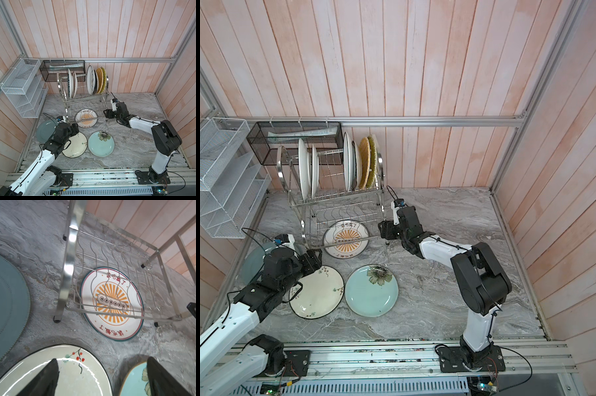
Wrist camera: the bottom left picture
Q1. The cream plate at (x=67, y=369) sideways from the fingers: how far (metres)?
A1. 0.063 metres to the left, approximately.

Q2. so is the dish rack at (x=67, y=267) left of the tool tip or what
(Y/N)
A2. Y

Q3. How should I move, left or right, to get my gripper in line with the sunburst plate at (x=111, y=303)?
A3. Pretty sure it's right.

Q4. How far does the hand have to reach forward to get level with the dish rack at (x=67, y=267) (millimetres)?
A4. Close to 68 millimetres.

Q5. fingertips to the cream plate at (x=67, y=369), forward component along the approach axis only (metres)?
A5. Estimated 0.061 metres.

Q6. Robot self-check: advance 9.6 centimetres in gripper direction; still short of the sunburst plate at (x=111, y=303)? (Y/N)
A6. Y

